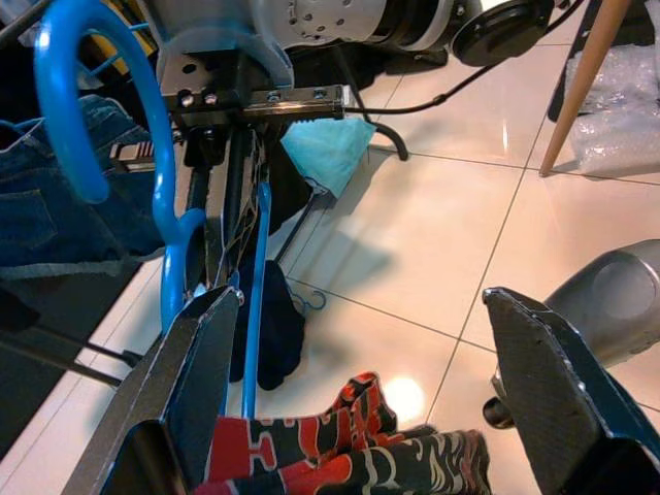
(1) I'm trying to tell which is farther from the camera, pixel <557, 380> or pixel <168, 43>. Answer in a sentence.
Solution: I think pixel <168, 43>.
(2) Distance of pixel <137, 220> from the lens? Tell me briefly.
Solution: Estimated at 75.9 cm.
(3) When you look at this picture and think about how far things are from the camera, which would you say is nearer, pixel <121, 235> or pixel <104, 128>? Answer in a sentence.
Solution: Pixel <104, 128> is closer.
